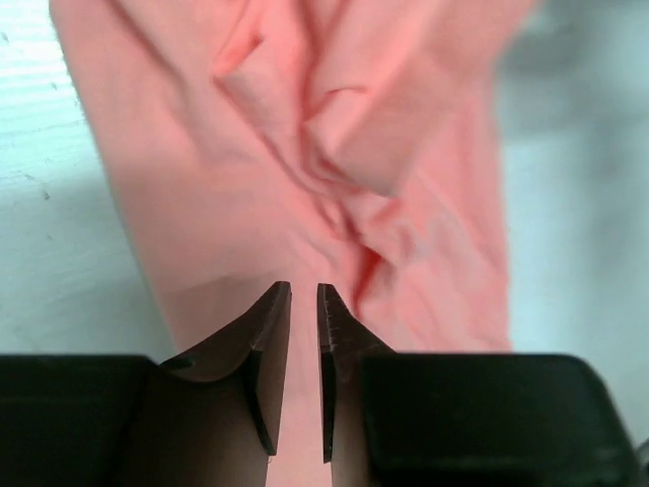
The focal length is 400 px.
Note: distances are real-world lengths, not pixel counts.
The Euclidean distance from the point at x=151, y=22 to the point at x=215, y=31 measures 2.5 cm.
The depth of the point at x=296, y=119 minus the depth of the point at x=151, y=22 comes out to 4.0 cm.
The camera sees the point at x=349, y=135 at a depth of 19.9 cm.
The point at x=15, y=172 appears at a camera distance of 14.6 cm.
